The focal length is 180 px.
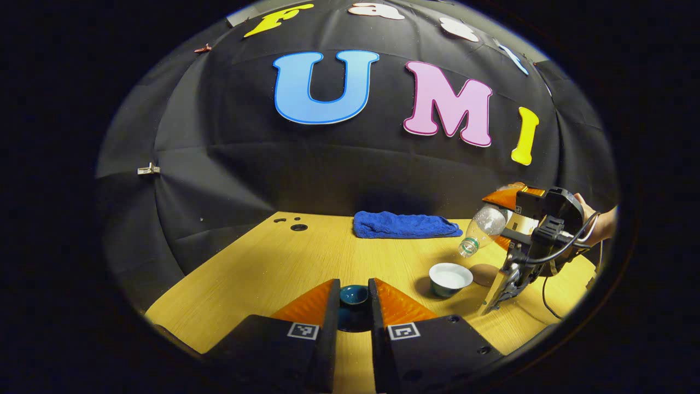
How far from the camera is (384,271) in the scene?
31.9 cm

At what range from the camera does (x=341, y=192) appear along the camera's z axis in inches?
22.68

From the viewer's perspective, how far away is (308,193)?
22.93 inches

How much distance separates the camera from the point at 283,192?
57.8 cm

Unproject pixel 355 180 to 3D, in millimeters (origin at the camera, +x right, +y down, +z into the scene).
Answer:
(17, -68, 550)

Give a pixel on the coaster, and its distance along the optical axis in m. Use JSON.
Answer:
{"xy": [484, 273], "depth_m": 0.259}

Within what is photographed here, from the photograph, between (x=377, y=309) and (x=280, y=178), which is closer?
(x=377, y=309)

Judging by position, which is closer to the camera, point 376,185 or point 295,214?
point 376,185

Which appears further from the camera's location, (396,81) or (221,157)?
(221,157)

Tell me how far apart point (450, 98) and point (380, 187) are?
43.5 cm

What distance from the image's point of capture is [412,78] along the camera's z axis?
15.56 inches

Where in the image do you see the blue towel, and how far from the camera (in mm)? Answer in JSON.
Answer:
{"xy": [404, 224], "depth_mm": 538}

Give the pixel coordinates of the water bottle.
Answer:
[481,229]

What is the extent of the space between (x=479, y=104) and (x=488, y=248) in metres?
0.56

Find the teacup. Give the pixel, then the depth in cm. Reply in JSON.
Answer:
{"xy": [450, 277], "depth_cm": 23.4}

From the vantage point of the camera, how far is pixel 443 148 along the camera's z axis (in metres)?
0.49

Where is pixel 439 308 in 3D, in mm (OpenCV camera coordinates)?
(143, 198, 197)

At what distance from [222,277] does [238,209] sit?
0.38 m

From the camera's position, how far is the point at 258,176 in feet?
1.72

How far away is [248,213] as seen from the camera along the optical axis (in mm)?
573

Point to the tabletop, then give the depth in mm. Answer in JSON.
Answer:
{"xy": [262, 268], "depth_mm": 295}

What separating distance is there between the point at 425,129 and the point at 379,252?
0.43 meters
